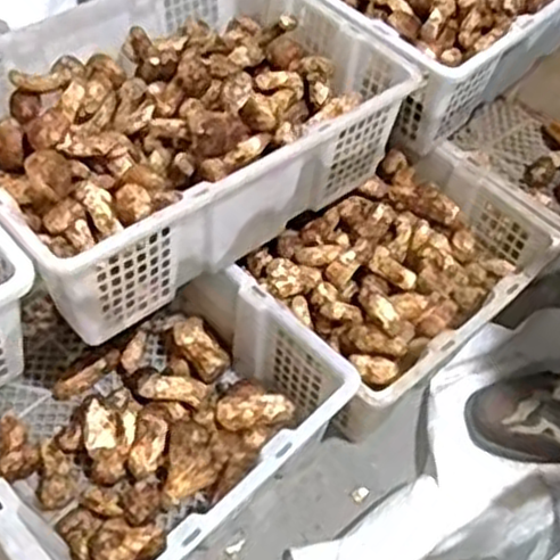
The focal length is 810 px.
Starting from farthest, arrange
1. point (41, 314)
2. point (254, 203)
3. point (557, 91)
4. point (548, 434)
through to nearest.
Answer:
point (557, 91)
point (41, 314)
point (548, 434)
point (254, 203)

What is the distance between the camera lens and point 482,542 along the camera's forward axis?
0.894m

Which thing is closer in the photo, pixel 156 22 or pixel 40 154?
pixel 40 154

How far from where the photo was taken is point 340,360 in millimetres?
870

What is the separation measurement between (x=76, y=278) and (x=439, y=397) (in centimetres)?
49.5

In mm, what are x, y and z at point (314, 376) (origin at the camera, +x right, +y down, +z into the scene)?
(38, 106, 900)

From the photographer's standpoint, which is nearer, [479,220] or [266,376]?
[266,376]

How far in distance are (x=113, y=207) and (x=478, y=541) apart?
0.536m

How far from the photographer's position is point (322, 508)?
0.933 meters

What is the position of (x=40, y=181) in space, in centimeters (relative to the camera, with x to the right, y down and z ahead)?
(-25.3, -10.4, 85.3)

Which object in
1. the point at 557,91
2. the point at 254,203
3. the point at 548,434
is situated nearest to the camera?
the point at 254,203

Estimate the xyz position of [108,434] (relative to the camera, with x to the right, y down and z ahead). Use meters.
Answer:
(-0.190, 0.170, 0.908)

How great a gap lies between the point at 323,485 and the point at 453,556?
0.162m

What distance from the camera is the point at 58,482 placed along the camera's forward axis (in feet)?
2.950

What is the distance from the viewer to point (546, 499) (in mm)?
938

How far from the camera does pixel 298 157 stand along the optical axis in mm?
835

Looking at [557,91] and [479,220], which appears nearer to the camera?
[479,220]

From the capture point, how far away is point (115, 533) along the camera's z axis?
2.773 feet

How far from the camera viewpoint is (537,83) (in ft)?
4.414

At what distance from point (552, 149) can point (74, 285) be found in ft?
2.841

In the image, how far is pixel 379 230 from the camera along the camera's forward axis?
1.041 m

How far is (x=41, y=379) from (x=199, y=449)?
0.822 ft

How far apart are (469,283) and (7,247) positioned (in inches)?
21.61
